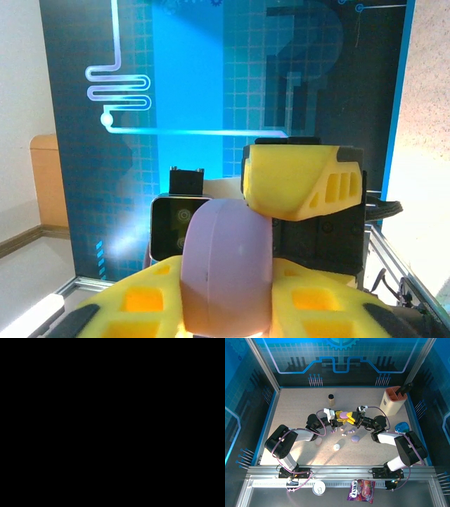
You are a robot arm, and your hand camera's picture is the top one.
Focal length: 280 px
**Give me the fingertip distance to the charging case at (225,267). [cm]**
About 2.0 cm

